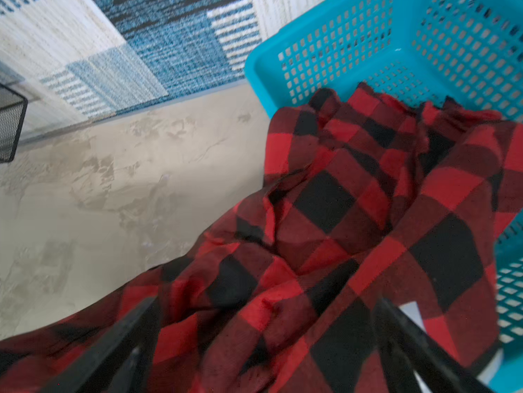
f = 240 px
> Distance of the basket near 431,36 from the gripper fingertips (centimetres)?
37.7
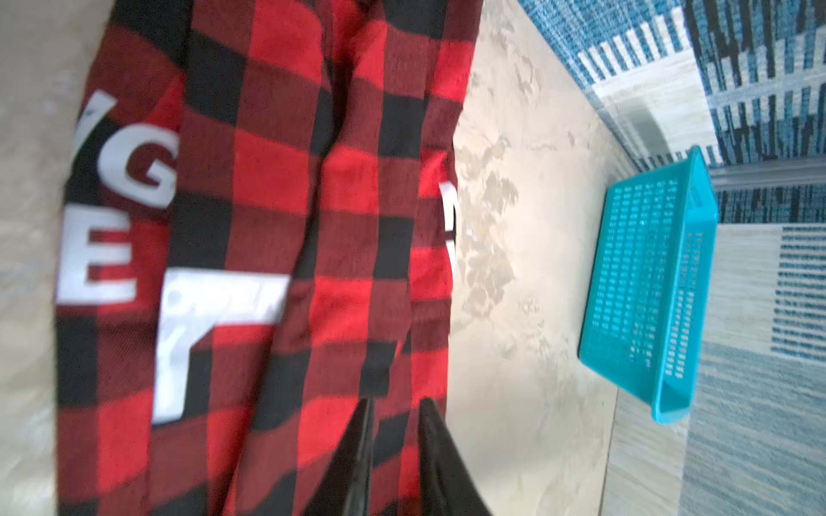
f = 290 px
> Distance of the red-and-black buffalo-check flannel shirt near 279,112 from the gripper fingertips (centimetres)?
14.8
